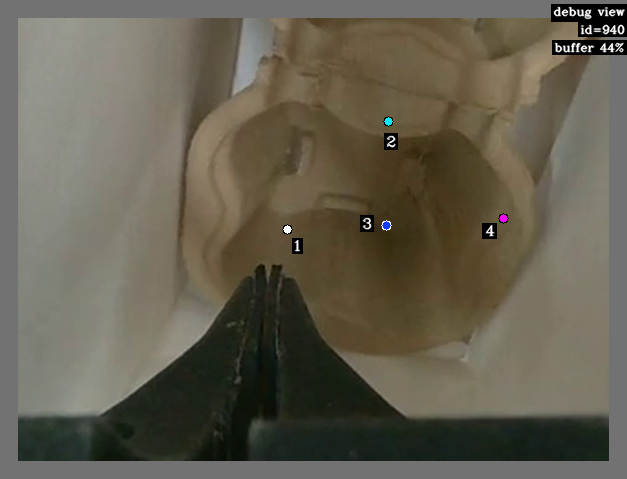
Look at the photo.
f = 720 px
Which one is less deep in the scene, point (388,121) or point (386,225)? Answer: Point (388,121)
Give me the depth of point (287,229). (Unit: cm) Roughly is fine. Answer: Around 27 cm
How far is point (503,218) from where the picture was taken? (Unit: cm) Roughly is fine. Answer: Around 22 cm
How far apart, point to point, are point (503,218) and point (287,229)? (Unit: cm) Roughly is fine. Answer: Around 8 cm
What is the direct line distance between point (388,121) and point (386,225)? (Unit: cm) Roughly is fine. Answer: Around 8 cm
